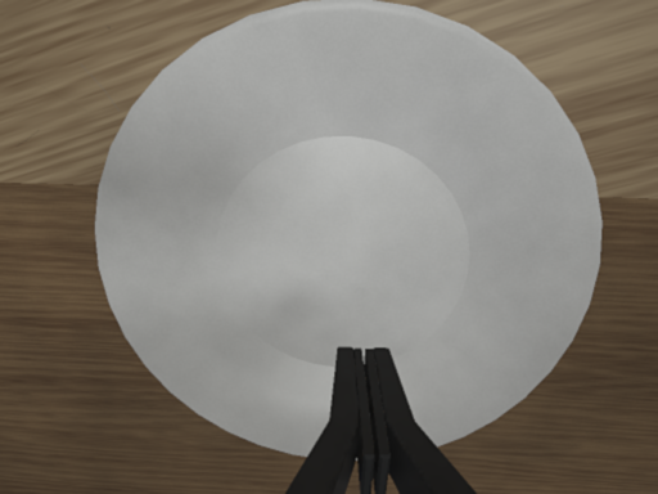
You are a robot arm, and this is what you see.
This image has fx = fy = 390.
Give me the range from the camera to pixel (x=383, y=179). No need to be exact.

15 cm

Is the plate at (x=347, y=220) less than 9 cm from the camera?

Nope

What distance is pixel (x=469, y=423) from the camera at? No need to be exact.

17 cm

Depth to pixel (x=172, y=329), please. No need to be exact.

17 cm

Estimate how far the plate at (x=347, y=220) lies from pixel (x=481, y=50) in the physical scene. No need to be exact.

7 cm

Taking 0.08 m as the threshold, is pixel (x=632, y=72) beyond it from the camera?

Yep

